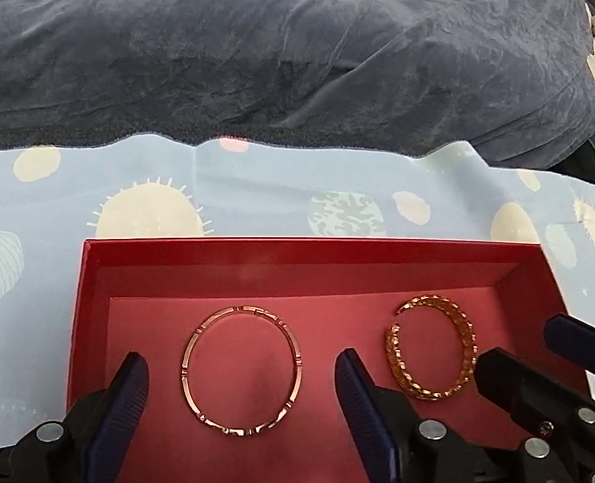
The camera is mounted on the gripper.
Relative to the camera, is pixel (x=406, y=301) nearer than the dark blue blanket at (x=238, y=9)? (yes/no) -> Yes.
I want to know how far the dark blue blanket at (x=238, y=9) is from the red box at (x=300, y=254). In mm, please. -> Just about 551mm.
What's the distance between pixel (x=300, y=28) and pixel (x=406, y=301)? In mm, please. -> 547mm
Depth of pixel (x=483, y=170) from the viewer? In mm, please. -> Estimated at 266mm.
